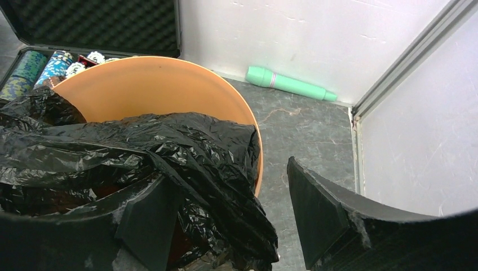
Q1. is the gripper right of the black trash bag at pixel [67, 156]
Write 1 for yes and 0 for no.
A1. 1

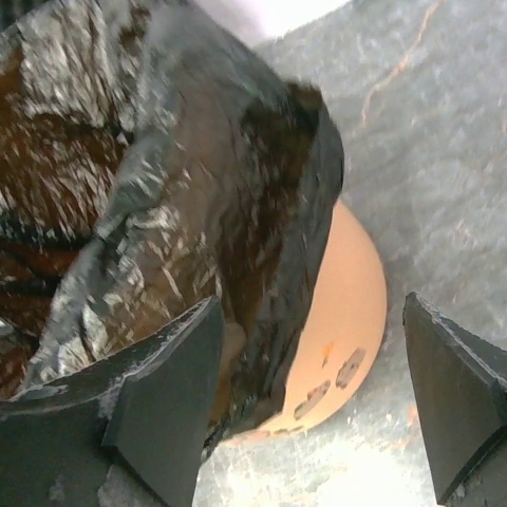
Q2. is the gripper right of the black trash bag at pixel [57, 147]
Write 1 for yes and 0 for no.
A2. 1

